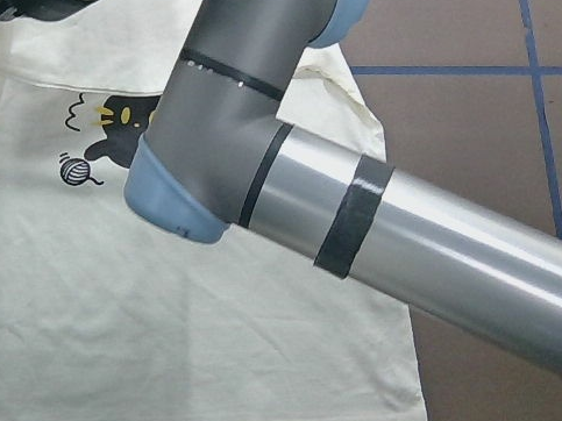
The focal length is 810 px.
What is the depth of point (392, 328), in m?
0.797
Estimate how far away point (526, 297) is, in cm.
46.9
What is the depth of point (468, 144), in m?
0.869
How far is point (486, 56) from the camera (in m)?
0.907
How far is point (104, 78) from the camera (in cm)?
83.7
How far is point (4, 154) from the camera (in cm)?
86.0
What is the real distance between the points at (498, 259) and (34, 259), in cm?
48.4
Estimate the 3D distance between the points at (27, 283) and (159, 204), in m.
0.342
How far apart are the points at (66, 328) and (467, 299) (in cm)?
43.4
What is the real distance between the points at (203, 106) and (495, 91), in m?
0.506
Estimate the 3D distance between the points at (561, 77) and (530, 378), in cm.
33.3
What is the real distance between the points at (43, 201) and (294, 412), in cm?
32.6
